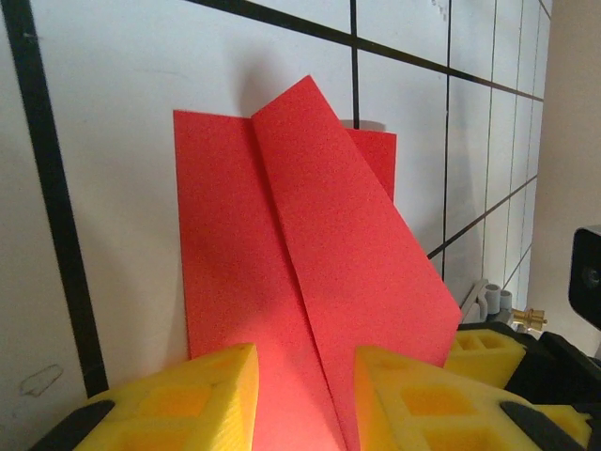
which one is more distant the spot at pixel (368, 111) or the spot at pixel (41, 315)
The spot at pixel (368, 111)
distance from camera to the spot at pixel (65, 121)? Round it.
Approximately 0.06 m
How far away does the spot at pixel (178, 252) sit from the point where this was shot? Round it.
Approximately 0.08 m
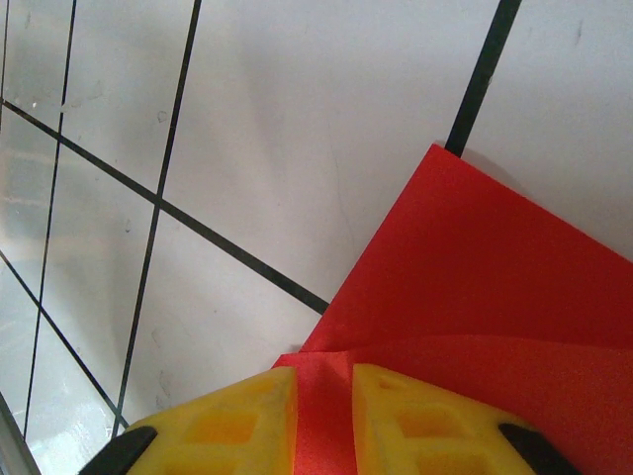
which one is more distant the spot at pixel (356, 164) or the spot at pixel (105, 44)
The spot at pixel (105, 44)
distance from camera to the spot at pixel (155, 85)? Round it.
Approximately 0.14 m
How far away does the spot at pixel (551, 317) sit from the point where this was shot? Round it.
Approximately 0.07 m
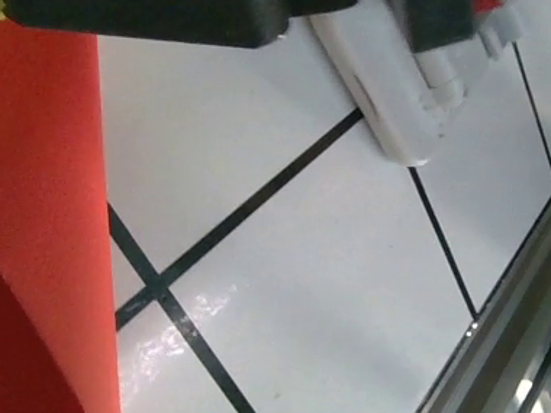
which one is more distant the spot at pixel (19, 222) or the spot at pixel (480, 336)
The spot at pixel (480, 336)
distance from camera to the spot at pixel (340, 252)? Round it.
Approximately 0.18 m
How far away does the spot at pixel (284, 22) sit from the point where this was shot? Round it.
Approximately 0.08 m
